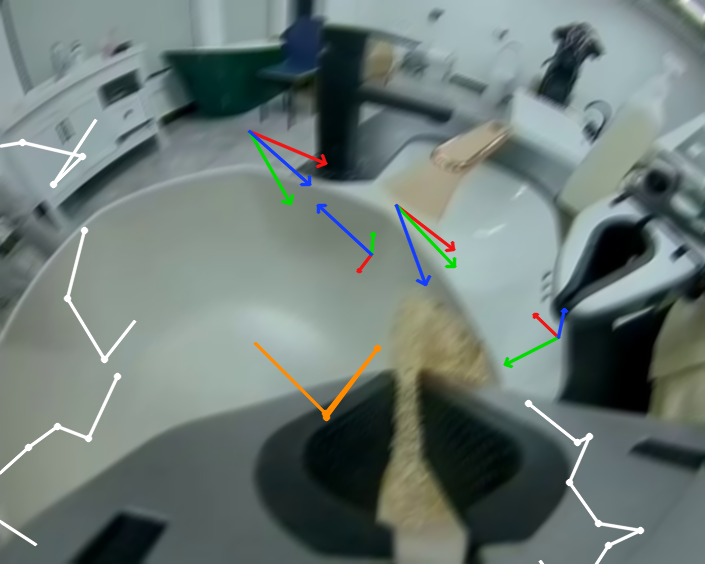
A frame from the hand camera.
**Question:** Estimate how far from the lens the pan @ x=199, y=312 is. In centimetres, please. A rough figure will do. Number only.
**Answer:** 21

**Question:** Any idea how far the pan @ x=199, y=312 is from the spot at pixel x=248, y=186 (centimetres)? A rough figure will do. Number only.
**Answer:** 12

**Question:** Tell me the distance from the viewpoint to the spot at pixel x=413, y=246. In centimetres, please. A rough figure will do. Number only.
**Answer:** 15

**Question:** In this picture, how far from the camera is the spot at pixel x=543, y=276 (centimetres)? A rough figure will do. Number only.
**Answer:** 26

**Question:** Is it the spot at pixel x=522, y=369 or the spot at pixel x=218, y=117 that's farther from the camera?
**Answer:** spot at pixel x=218, y=117

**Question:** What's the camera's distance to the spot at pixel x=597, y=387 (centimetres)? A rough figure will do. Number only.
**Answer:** 18

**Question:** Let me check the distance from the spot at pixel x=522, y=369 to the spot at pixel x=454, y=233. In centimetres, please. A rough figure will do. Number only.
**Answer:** 18

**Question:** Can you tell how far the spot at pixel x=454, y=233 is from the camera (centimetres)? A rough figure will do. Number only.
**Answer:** 30

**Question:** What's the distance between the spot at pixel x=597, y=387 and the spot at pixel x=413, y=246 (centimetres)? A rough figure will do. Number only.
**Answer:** 27

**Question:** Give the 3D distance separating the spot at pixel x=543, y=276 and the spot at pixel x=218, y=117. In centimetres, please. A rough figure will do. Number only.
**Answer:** 264

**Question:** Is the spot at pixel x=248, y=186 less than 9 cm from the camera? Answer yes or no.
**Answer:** no

